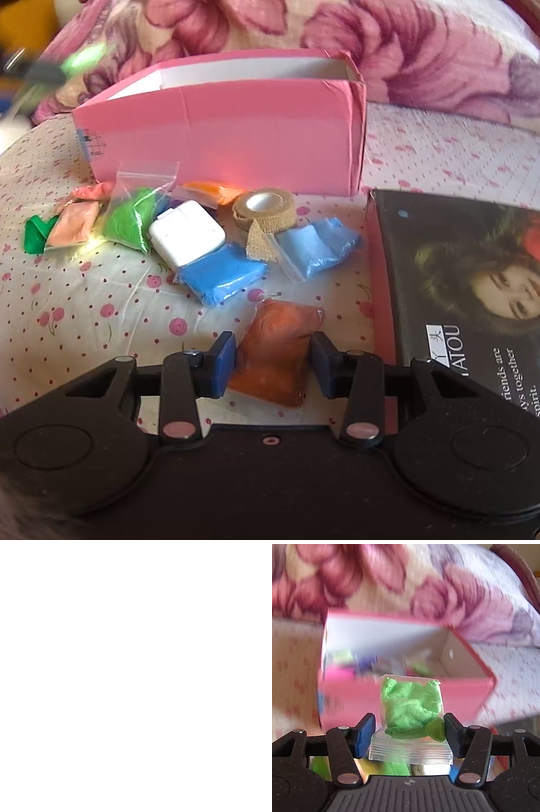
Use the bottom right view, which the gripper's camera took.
**What is the depth value of the pink box @ 405,660? No need to be exact.**
The pink box @ 405,660 has a depth from the camera of 47 centimeters.

**How far into the scene is pixel 279,714, counting from the camera? No need to be exact.**
The z-distance from the camera to pixel 279,714 is 29 centimeters.

**Looking at this photo, what's the depth of pixel 324,746? No need to be exact.**
The image puts pixel 324,746 at a depth of 9 centimeters.

**Say which is nearer to the lens: pixel 519,572 or pixel 311,588.**
Between pixel 519,572 and pixel 311,588, the one more in the foreground is pixel 311,588.

**Could you estimate how far pixel 527,722 is from the camera? No need to be exact.**
The estimated depth of pixel 527,722 from the camera is 36 centimeters.

**From where this photo was taken, how far away is pixel 299,562? No need to be exact.**
Pixel 299,562 is at a depth of 43 centimeters.

